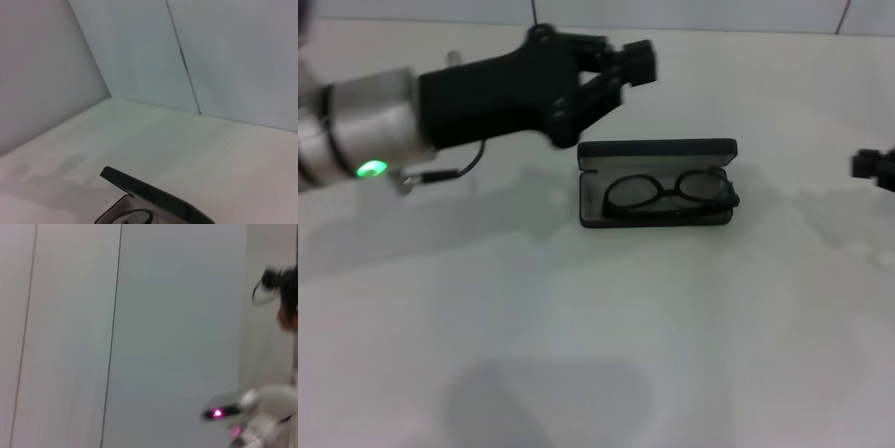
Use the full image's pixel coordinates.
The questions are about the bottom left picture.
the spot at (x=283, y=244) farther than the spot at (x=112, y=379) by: 82cm
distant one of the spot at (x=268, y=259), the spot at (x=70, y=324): The spot at (x=268, y=259)
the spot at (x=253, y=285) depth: 169cm
